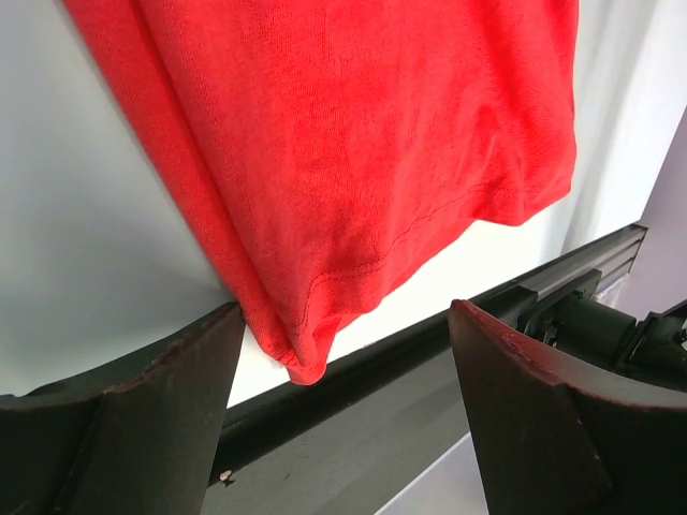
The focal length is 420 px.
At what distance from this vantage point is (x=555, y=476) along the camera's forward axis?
75mm

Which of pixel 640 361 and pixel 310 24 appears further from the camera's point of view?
pixel 640 361

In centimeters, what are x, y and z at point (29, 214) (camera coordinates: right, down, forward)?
(-7.7, -1.0, 10.1)

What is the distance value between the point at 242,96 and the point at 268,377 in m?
0.115

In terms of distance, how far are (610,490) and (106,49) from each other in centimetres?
13.2

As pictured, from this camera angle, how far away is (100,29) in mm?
94

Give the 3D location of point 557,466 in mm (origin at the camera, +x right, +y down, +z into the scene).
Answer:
(38, 38, 74)

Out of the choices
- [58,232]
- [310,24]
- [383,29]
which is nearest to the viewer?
[58,232]

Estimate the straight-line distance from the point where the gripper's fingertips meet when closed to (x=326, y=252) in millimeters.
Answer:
23

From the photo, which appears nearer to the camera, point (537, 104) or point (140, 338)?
point (140, 338)

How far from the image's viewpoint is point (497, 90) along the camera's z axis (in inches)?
8.10

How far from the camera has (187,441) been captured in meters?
0.101

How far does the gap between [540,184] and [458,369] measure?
0.150 m

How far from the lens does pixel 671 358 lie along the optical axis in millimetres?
343

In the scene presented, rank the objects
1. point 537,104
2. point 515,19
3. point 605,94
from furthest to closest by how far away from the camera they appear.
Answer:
1. point 605,94
2. point 537,104
3. point 515,19

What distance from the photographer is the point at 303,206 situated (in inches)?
5.74

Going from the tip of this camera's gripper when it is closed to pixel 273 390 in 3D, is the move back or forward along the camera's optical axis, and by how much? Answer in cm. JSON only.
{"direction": "forward", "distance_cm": 4.1}

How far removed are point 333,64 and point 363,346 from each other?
0.138 meters

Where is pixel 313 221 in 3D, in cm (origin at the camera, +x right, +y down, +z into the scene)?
(-1.2, -1.3, 15.2)

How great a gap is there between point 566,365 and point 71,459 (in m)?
0.091

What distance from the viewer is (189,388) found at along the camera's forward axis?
10.2cm

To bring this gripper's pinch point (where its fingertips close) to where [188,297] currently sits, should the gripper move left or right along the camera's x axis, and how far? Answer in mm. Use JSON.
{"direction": "left", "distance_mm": 50}

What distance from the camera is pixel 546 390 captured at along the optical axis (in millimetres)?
77

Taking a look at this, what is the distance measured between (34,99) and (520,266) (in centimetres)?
32.2

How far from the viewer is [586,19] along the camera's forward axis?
26.2 centimetres

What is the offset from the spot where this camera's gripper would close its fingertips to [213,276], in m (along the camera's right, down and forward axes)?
(-0.043, -0.011, -0.007)
